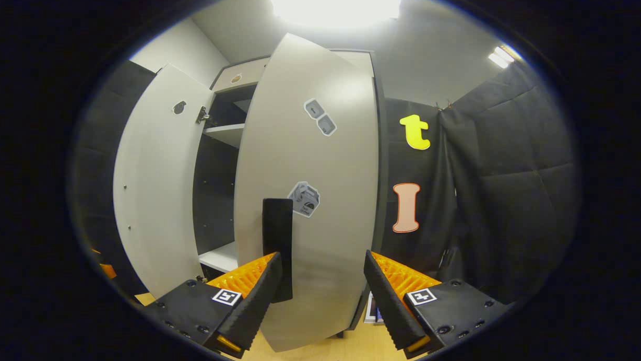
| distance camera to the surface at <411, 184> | 80 cm |
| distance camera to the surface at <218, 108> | 43 cm |
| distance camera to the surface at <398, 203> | 78 cm |
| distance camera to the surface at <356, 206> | 28 cm |
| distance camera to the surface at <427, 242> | 72 cm |
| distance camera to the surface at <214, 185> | 49 cm |
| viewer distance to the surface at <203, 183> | 43 cm |
